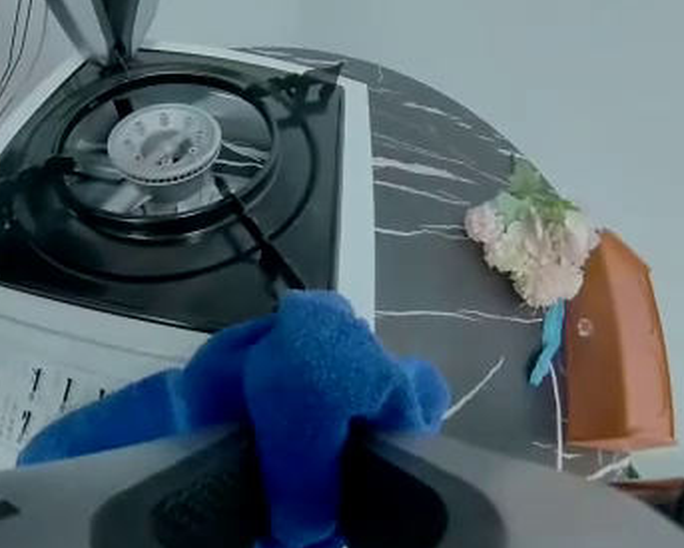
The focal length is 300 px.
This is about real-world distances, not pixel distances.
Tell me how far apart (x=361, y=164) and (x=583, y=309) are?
1.022 feet

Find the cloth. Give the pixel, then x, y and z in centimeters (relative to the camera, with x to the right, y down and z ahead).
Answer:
[294,369], at (-1.4, 2.8, 8.5)

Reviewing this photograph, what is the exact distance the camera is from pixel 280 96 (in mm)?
195

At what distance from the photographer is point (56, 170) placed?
0.117 meters

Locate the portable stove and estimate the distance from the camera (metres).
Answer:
(64, 361), 0.088 metres

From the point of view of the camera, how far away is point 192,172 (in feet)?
0.481

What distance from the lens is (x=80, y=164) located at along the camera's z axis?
12.6cm

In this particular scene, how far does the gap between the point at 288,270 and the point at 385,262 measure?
0.147m

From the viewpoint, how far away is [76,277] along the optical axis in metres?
0.103

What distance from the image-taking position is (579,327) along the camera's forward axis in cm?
30.4

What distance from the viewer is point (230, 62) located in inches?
7.94

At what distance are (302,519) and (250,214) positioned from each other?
0.133 meters

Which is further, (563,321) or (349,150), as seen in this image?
(563,321)

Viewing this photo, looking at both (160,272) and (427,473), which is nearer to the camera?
(427,473)

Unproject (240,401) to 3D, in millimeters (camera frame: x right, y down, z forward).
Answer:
(-33, 43, 92)

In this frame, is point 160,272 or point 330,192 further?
point 330,192

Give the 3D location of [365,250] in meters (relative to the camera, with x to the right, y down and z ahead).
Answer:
(0.013, -0.013, 0.163)

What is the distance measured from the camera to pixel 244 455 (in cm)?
7.5

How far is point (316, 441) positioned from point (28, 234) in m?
0.160
